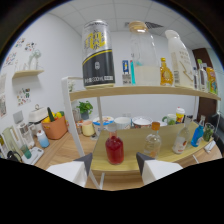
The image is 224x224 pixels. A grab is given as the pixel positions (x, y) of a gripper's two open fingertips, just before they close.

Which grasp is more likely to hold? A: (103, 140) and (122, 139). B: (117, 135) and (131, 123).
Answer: A

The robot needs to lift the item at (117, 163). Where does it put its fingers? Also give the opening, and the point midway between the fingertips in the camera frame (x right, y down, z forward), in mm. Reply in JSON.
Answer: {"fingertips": [[96, 141], [128, 137]], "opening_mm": 62, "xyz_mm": [2, 51, 161]}

